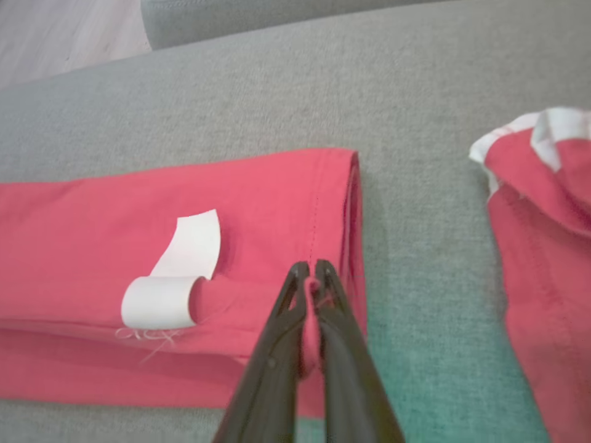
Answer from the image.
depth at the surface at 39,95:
29.9 centimeters.
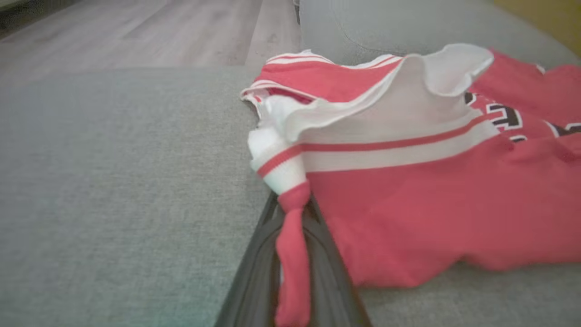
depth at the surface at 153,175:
12.4 centimeters.
